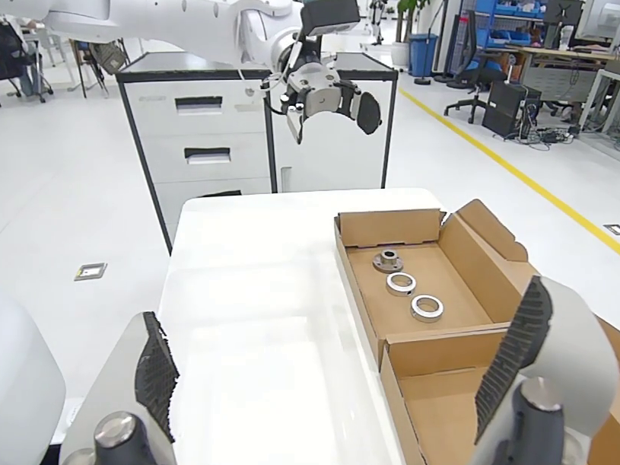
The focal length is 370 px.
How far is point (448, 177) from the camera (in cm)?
276.2
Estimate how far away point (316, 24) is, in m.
0.436
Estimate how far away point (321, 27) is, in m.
0.439
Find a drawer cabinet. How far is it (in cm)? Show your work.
Location: (209, 131)
Endpoints: (139, 156), (264, 118)
Size in pixels = √((264 - 139)² + (156 - 118)²) = 131 px
Real size ≈ 36.5 cm
Distance = focal length × real size / size in pixels = 370 × 36.5 / 131 = 103.1 cm
